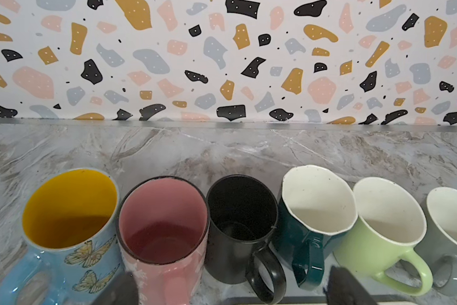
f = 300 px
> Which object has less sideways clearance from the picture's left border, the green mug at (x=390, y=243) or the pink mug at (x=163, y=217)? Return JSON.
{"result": "the pink mug"}
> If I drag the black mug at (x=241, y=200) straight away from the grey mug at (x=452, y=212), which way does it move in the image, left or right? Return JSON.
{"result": "left"}
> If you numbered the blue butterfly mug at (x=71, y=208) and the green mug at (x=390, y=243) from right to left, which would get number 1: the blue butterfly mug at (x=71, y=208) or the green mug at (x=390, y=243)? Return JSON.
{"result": "the green mug"}
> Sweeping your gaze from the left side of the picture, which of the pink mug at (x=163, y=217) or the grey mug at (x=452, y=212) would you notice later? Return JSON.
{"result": "the grey mug"}
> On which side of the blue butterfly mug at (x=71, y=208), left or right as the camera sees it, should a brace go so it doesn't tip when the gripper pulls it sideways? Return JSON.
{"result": "right"}
